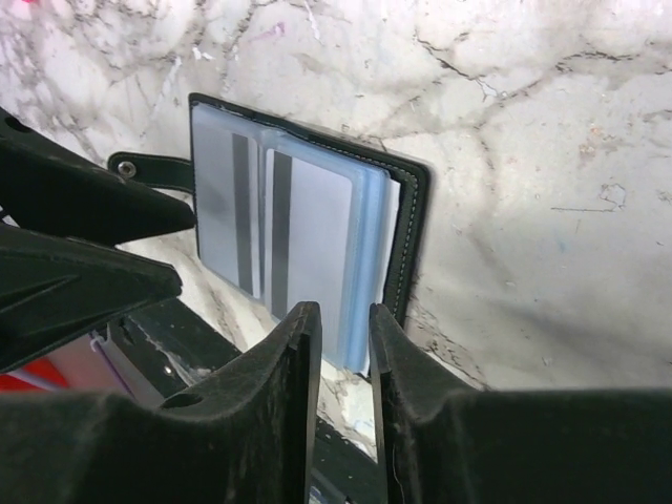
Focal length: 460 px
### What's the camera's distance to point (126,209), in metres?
0.214 metres

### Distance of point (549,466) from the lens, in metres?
0.029 metres

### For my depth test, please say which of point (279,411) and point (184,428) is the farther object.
point (279,411)

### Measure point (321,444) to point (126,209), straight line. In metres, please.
0.166 metres

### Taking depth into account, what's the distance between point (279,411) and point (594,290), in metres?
0.102 metres

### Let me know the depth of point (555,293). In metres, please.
0.141 metres

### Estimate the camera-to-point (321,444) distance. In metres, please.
0.264 metres

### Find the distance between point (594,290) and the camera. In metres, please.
0.132 metres

